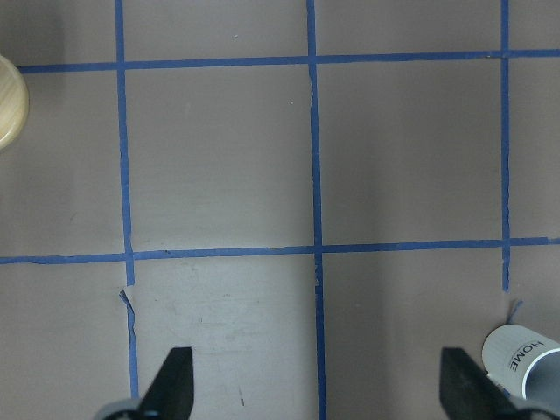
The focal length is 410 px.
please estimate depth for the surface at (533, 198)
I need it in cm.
roughly 51.5 cm
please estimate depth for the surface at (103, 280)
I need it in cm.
roughly 51.4 cm
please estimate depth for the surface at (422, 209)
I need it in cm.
roughly 51.5 cm
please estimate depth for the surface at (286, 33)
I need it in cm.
roughly 50.5 cm
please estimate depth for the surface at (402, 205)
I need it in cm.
roughly 51.4 cm
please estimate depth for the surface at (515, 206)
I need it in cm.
roughly 51.5 cm
